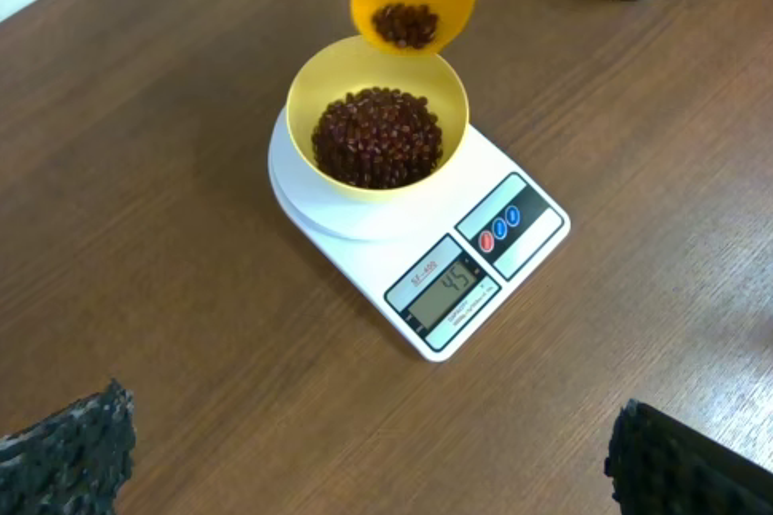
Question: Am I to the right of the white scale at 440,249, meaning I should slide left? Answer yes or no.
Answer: no

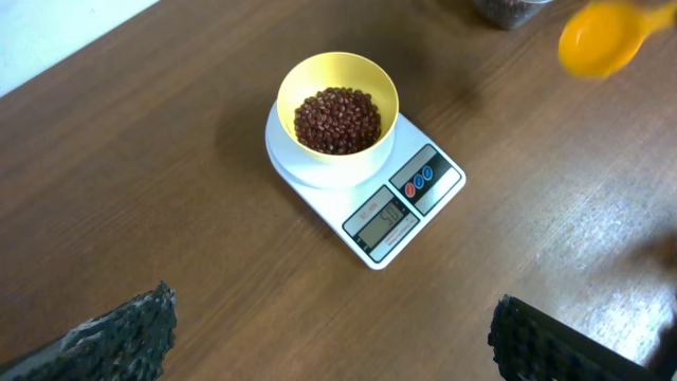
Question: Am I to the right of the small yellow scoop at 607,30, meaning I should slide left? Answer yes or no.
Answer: no

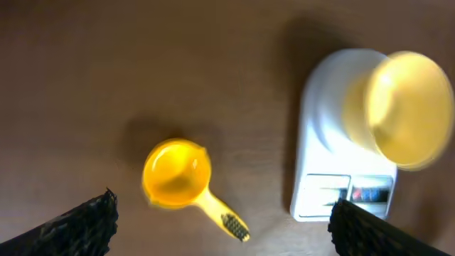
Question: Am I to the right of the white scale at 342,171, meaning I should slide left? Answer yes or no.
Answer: no

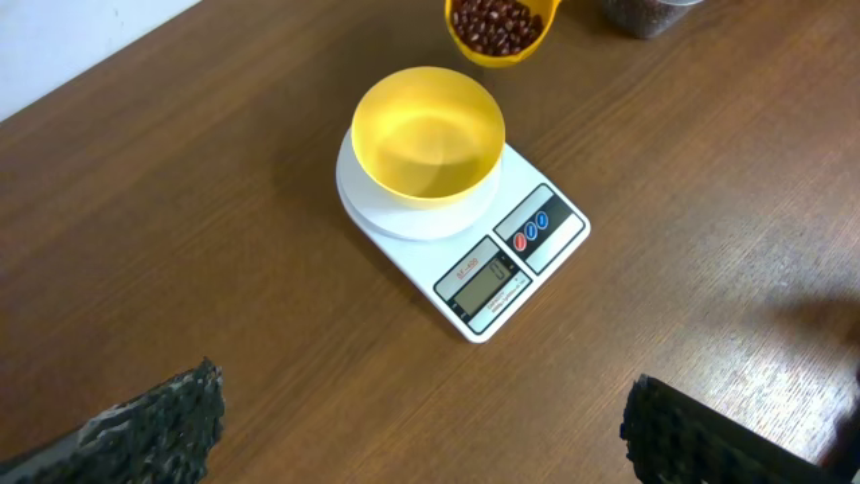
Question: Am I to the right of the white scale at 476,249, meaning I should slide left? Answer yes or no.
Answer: no

